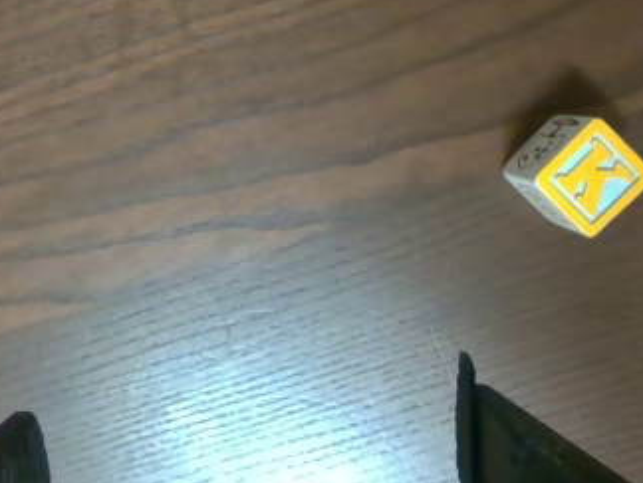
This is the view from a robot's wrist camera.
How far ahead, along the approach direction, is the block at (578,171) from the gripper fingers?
132 millimetres.
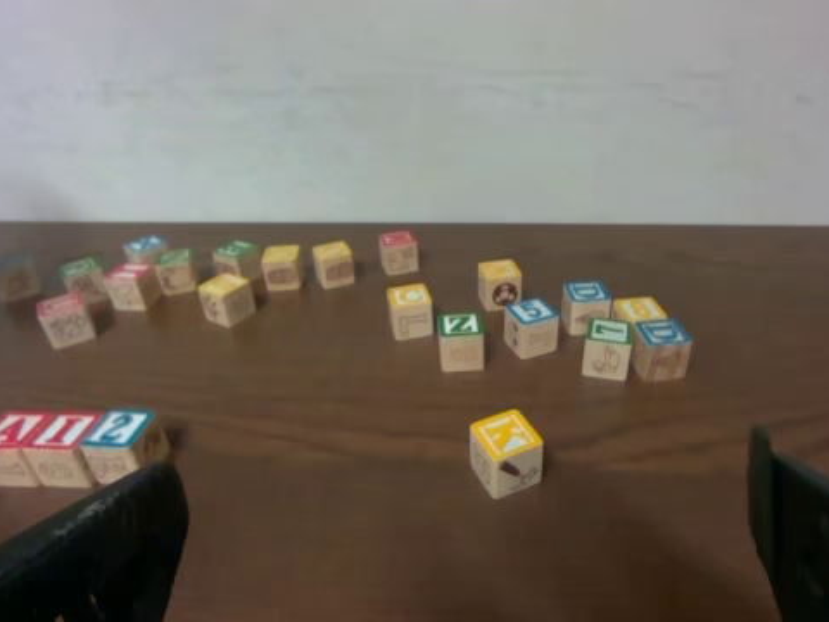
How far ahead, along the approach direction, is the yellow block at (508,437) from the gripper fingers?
170 millimetres.
